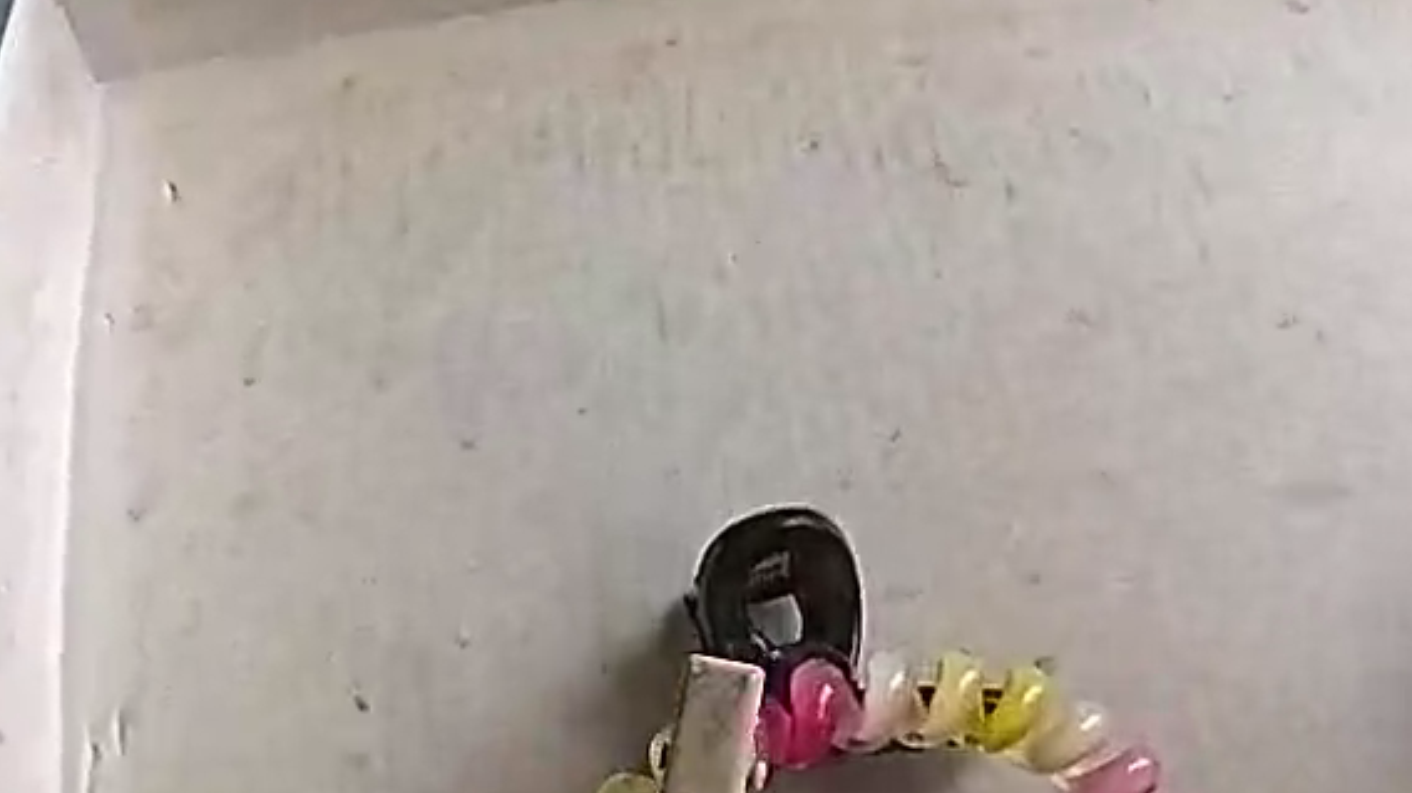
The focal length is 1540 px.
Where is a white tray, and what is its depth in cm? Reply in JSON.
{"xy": [1201, 212], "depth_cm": 19.1}
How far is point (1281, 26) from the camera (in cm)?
20.5
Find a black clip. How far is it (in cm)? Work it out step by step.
Location: (786, 570)
Edges: (687, 620), (860, 588)
Size in the image = √((860 − 687)² + (620 − 588)²) = 176 px
Real size ≈ 1.8 cm
Depth = focal length × real size ÷ size in the image = 1540 × 1.8 ÷ 176 = 15.8 cm
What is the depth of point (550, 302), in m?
0.189
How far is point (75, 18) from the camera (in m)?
0.197
